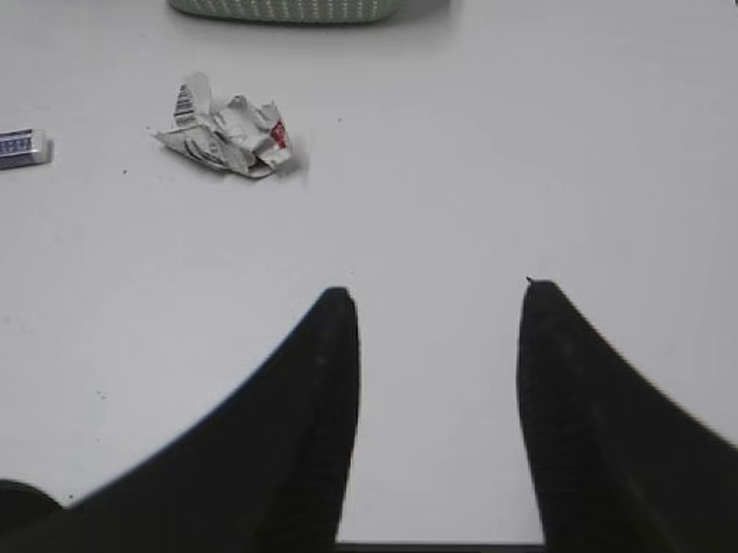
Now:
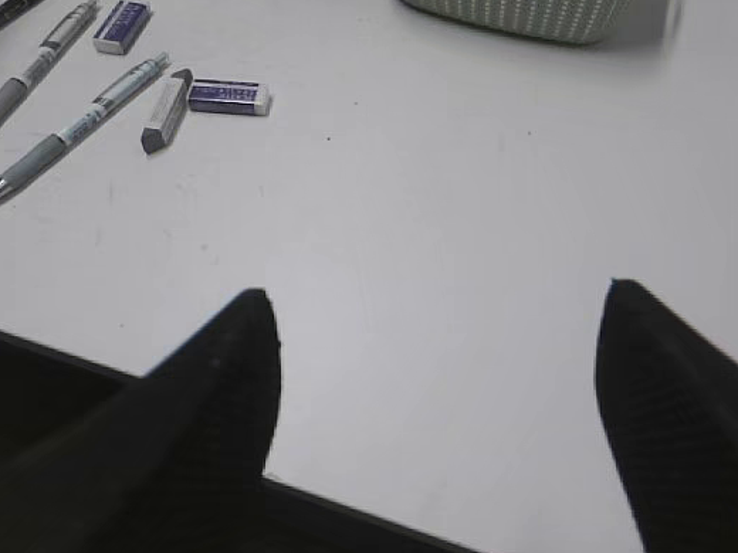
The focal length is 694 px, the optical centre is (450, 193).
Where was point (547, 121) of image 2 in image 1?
[353, 104]
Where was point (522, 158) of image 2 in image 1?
[336, 146]
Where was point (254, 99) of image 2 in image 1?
[30, 148]
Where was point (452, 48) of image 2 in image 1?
[242, 50]
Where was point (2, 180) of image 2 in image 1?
out of view
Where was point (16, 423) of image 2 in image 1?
out of view
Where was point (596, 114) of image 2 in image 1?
[401, 87]
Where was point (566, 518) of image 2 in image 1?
[442, 482]
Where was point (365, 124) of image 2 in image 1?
[163, 147]
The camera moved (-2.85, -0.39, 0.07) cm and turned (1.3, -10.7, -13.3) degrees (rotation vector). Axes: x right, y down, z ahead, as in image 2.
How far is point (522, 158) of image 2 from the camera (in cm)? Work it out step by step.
In image 1: (336, 146)
Lens distortion: small
With the camera's turn undone = (336, 146) rotated by (-1.3, 10.7, 13.3) degrees = (477, 152)
Disparity in x = 477 − 522 = -45 px
Pixels from centre = 477 − 450 = 27 px
Depth = (focal length × move right − pixels from centre × move ahead) ÷ disparity = (694 × (-2.85) − 27 × 0.07) ÷ (-45) = (-1977.9 − 1.89) ÷ (-45) = -1979.79 ÷ (-45) = 44.0 cm
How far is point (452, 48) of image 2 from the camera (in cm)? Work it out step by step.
In image 1: (242, 50)
Lens distortion: small
With the camera's turn undone = (242, 50) rotated by (-1.3, 10.7, 13.3) degrees = (412, 43)
Disparity in x = 412 − 452 = -40 px
Pixels from centre = 412 − 450 = -38 px
Depth = (focal length × move right − pixels from centre × move ahead) ÷ disparity = (694 × (-2.85) − (-38) × 0.07) ÷ (-40) = (-1977.9 − (-2.66)) ÷ (-40) = -1975.24 ÷ (-40) = 49.4 cm
